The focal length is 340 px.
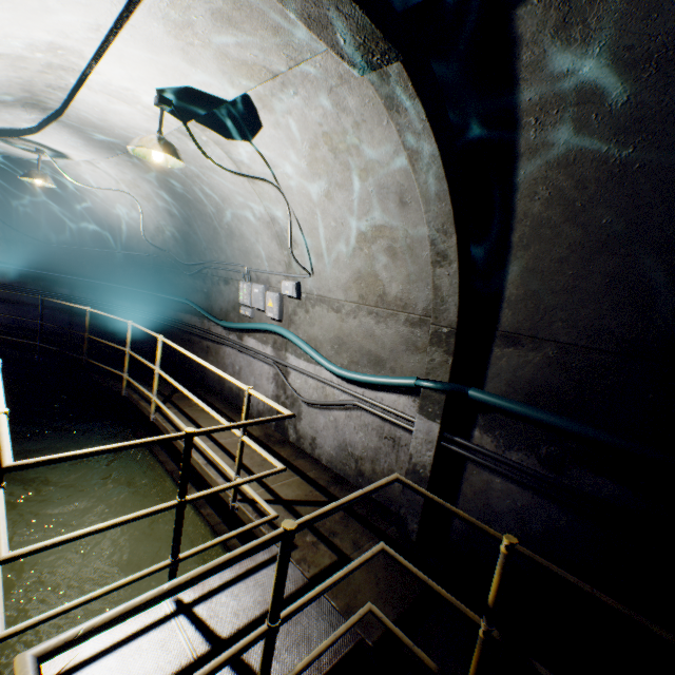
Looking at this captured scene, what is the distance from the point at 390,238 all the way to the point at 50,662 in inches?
153

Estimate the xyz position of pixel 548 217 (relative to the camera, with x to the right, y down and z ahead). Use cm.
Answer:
(149, -84, 237)

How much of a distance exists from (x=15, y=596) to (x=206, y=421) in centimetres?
260

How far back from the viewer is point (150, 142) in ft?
9.37

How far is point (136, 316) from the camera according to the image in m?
7.92

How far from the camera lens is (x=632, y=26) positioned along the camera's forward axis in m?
1.49

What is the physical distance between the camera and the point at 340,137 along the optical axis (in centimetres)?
289

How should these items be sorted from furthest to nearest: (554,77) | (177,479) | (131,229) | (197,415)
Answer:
(131,229) > (197,415) > (177,479) > (554,77)

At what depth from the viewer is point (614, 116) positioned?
1797 mm

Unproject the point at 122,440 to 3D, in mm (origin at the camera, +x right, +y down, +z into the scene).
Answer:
(-3801, 1821, 5977)

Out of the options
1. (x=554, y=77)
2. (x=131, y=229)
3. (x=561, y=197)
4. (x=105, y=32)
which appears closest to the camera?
(x=554, y=77)

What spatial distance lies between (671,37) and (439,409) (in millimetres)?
2712

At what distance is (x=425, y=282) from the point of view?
3369 millimetres

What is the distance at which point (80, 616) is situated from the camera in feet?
10.2

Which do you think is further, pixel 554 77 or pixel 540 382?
pixel 540 382

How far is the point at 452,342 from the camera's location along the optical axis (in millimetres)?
3094

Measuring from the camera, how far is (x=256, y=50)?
84.4 inches

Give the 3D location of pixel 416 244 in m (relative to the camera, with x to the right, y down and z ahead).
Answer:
(0.76, -0.90, 3.25)

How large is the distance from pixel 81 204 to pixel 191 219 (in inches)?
125

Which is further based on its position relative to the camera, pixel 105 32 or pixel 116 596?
pixel 116 596

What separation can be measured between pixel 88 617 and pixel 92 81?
480 cm

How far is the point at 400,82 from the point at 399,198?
3.73 feet

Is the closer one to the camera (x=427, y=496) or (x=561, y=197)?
(x=427, y=496)
